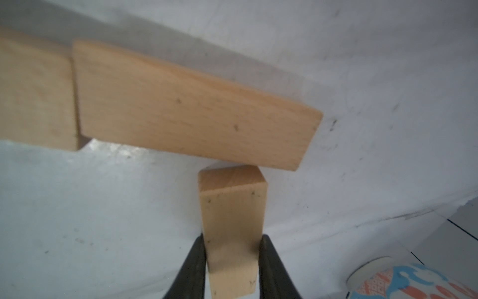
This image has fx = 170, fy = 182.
How much space is there between your fingertips and the plain wood block at (38, 119)? (in inches)
3.7 inches

Measure how far the plain wooden block at (233, 189) is from the gripper's fingertips. (in inches)
1.7 inches

